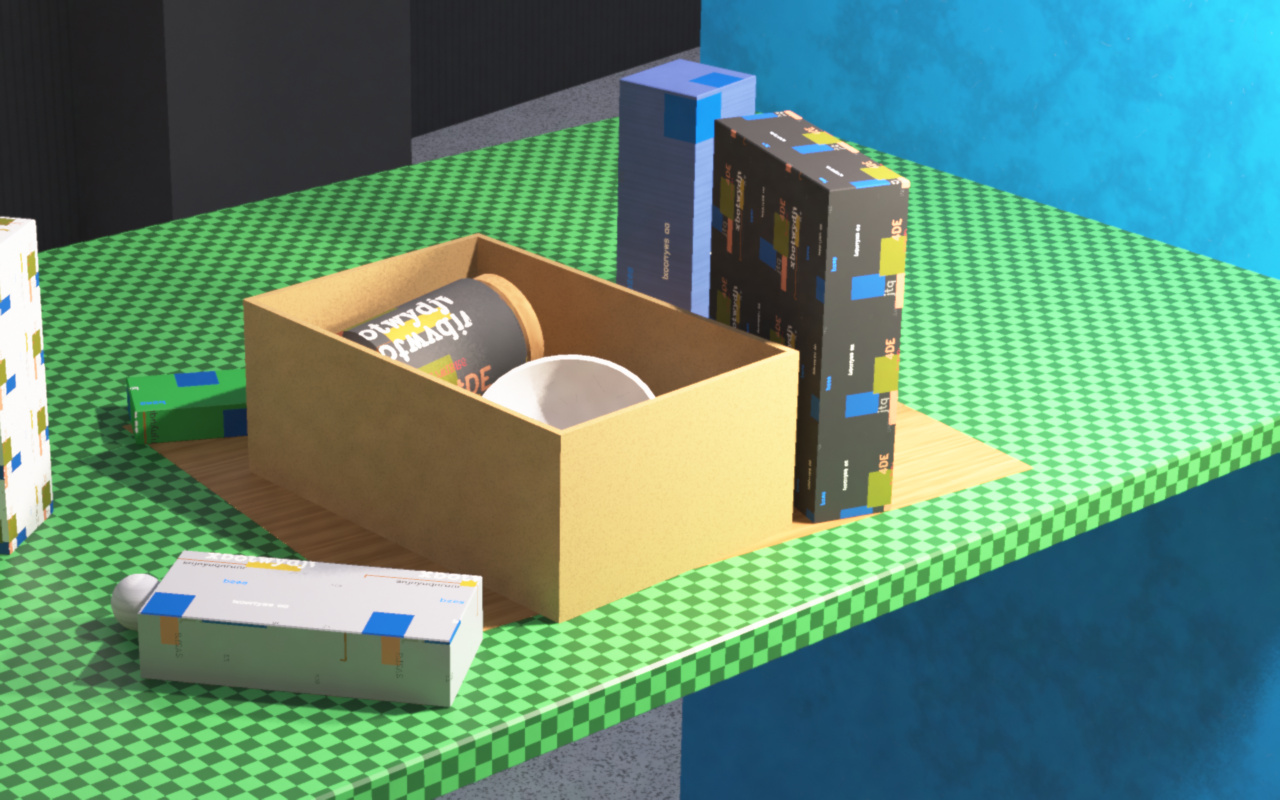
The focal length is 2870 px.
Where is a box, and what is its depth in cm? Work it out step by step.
Pixel: (816, 293)
Opposite edges: (801, 512), (812, 124)
Span in pixels = sqrt((812 - 801)^2 + (512 - 124)^2) = 388 px
True span ≈ 25.0 cm
Distance from the camera = focal length * true span / span in pixels = 2870 * 25.0 / 388 = 184.9 cm
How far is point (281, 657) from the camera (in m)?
1.594
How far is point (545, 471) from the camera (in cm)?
166.0
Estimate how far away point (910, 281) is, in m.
2.252
